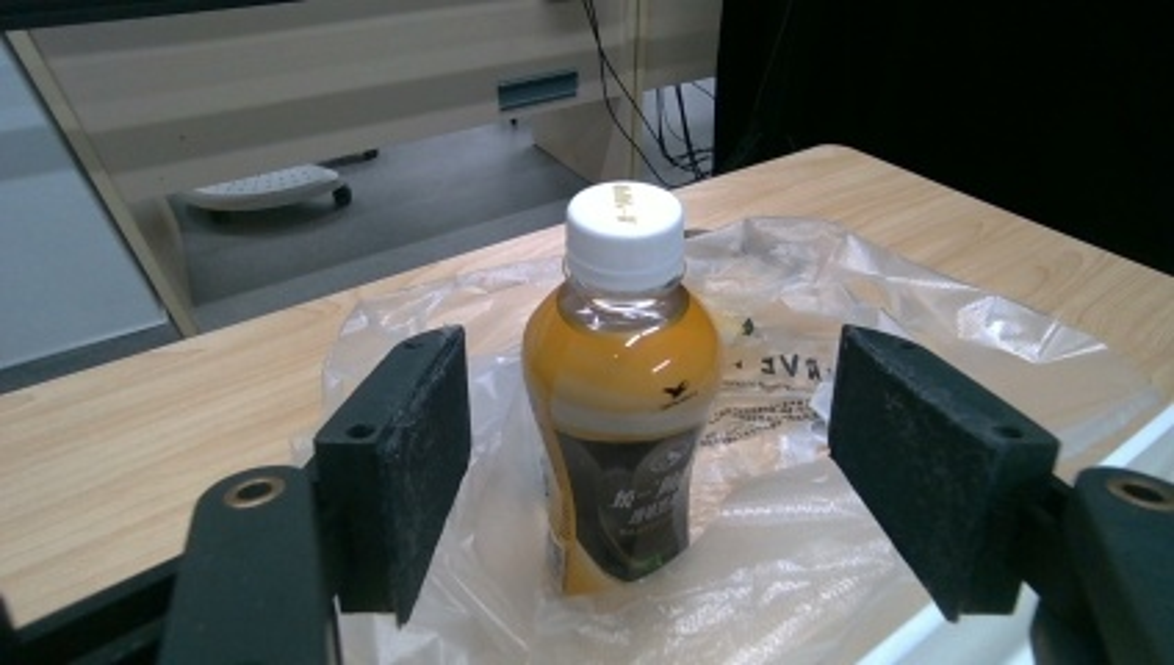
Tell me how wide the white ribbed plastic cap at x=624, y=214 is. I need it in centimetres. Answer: ~2.8 cm
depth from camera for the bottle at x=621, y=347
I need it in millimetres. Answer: ~155 mm
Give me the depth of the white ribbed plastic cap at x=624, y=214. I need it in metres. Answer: ~0.148 m
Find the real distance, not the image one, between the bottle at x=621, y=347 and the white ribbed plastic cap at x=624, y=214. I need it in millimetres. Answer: ~34 mm
